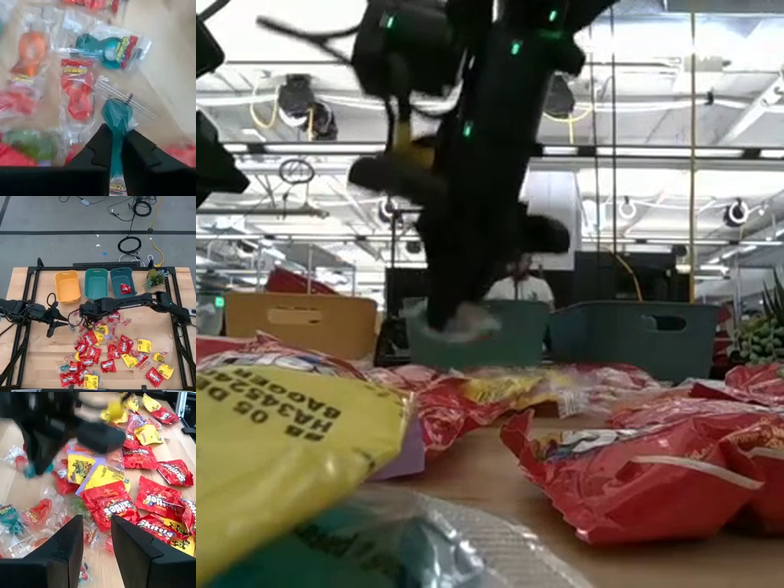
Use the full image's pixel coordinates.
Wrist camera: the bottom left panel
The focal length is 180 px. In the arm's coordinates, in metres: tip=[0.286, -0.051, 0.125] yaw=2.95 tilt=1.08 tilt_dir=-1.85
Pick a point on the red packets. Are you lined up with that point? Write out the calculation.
Red packets: at (164, 501)
Going straight down, the gripper lands at: (74, 581)
Gap right in the image ≈ 0.145 m
Gap up in the image ≈ 0.126 m
Image right, in the arm's axes = (cos(yaw), sin(yaw)) = (cos(2.95), sin(2.95)) = (-0.982, 0.190)
Image up, in the arm's axes = (-sin(yaw), cos(yaw)) = (-0.190, -0.982)
Move = gap right * image right + gap up * image up = 0.145 * (-0.982, 0.190) + 0.126 * (-0.190, -0.982) = (-0.166, -0.096) m
New position = tip + move = (0.286, -0.051) + (-0.166, -0.096) = (0.120, -0.147) m
Length of the move = sqrt((-0.166)^2 + (-0.096)^2) = 0.192 m
Lined up (within 0.02 m)? 0.192 >= 0.02, so no
